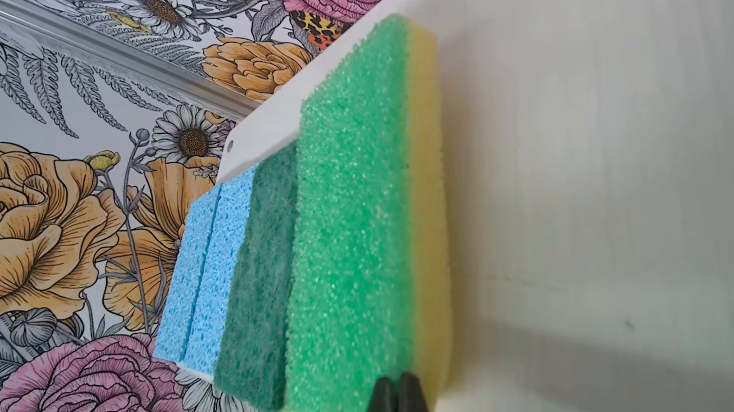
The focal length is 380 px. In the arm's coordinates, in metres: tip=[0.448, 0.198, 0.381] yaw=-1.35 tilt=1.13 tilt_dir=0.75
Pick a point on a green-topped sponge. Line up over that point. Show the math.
Green-topped sponge: pixel (367, 309)
Where the gripper would land: (461, 388)
Error right in the picture: about -0.014 m
Error up in the picture: about 0.020 m
Picture right, in the arm's axes = (cos(yaw), sin(yaw)) = (cos(-1.35), sin(-1.35)) = (0.219, -0.976)
Picture up, in the arm's axes = (-sin(yaw), cos(yaw)) = (0.976, 0.219)
Move = error right * picture right + error up * picture up = -0.014 * (0.219, -0.976) + 0.020 * (0.976, 0.219) = (0.016, 0.018) m
Goal = tip + move = (0.448, 0.198) + (0.016, 0.018) = (0.464, 0.216) m
Length of the move = sqrt(0.016^2 + 0.018^2) = 0.024 m
Lined up already (within 0.02 m)? 0.024 >= 0.02, so no
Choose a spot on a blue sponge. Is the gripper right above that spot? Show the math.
Blue sponge: pixel (232, 208)
Where the gripper would land: (461, 388)
Error right in the picture: about -0.176 m
Error up in the picture: about 0.095 m
Picture right, in the arm's axes = (cos(yaw), sin(yaw)) = (cos(-1.35), sin(-1.35)) = (0.219, -0.976)
Picture up, in the arm's axes = (-sin(yaw), cos(yaw)) = (0.976, 0.219)
Move = error right * picture right + error up * picture up = -0.176 * (0.219, -0.976) + 0.095 * (0.976, 0.219) = (0.054, 0.193) m
Goal = tip + move = (0.448, 0.198) + (0.054, 0.193) = (0.502, 0.391) m
Length of the move = sqrt(0.054^2 + 0.193^2) = 0.200 m
Lined up (within 0.02 m)? 0.200 >= 0.02, so no
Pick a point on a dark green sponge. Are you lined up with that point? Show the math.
Dark green sponge: pixel (251, 377)
Where the gripper would land: (461, 388)
Error right in the picture: about -0.101 m
Error up in the picture: about 0.000 m
Picture right, in the arm's axes = (cos(yaw), sin(yaw)) = (cos(-1.35), sin(-1.35)) = (0.219, -0.976)
Picture up, in the arm's axes = (-sin(yaw), cos(yaw)) = (0.976, 0.219)
Move = error right * picture right + error up * picture up = -0.101 * (0.219, -0.976) + 0.000 * (0.976, 0.219) = (-0.022, 0.099) m
Goal = tip + move = (0.448, 0.198) + (-0.022, 0.099) = (0.426, 0.297) m
Length of the move = sqrt((-0.022)^2 + 0.099^2) = 0.101 m
Lined up (within 0.02 m)? 0.101 >= 0.02, so no
